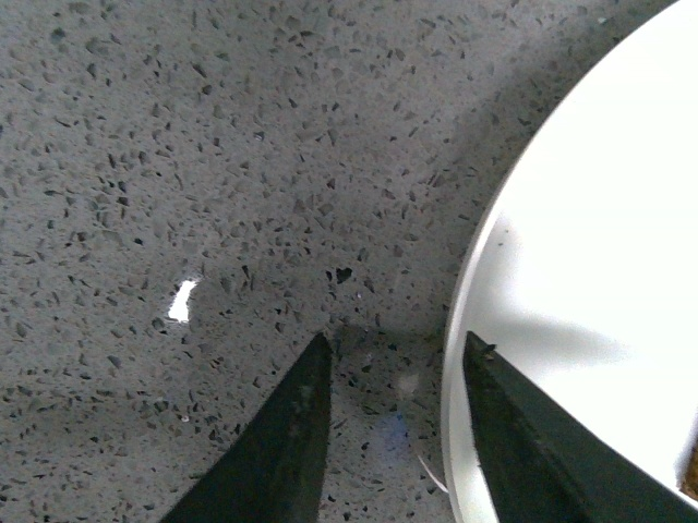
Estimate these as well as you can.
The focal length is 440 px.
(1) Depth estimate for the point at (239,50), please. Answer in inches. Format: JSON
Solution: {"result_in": 4}
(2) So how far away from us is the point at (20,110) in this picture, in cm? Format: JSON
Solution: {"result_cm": 9}
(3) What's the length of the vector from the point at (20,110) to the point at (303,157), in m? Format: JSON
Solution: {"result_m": 0.06}
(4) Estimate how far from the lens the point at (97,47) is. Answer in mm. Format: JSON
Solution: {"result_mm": 87}
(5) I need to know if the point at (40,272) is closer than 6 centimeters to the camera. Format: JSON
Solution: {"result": false}
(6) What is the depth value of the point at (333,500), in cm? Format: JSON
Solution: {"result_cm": 11}
